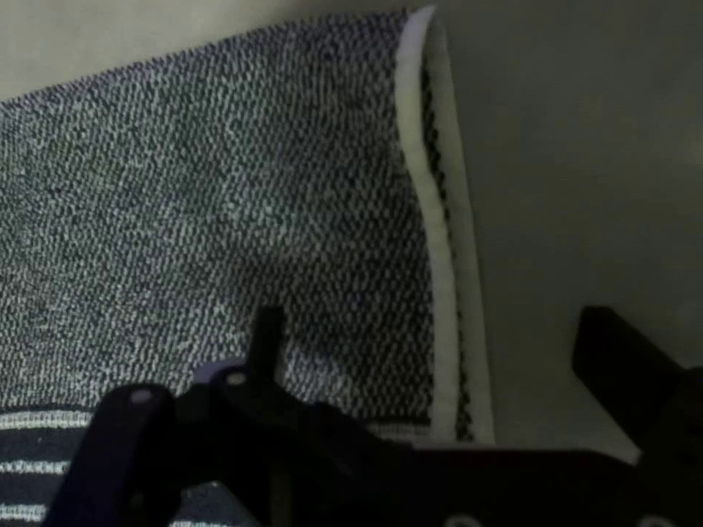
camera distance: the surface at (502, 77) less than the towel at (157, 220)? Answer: yes
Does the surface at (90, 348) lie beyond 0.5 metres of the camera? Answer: no
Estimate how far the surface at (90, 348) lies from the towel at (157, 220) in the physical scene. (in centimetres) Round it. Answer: 6 centimetres
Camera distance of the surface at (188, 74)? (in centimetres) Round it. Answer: 19 centimetres
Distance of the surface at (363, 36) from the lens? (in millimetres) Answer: 165 millimetres
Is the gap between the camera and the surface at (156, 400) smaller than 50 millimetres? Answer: no
